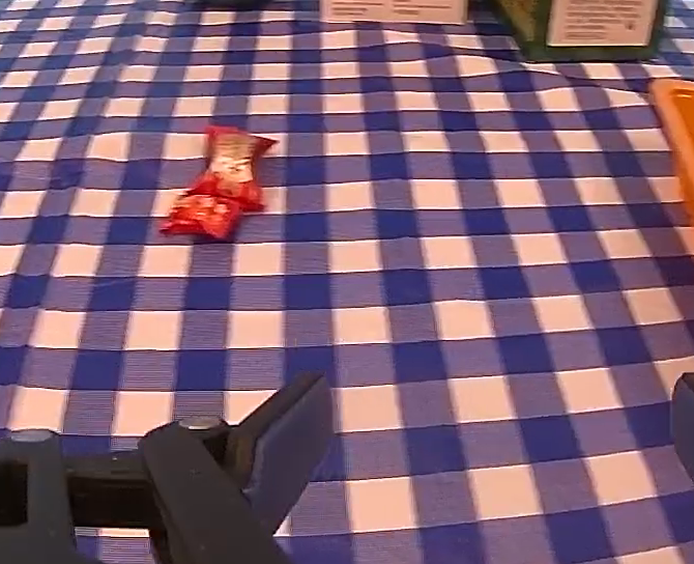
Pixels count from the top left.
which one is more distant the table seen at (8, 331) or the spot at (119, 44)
The spot at (119, 44)
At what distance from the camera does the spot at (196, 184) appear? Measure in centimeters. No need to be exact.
About 50 centimeters
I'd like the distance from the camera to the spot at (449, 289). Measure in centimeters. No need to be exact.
About 44 centimeters
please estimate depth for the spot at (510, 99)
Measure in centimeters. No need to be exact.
About 58 centimeters
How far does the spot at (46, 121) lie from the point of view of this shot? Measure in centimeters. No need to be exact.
About 55 centimeters
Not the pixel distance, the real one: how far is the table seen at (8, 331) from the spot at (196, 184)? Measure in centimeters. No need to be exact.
About 16 centimeters
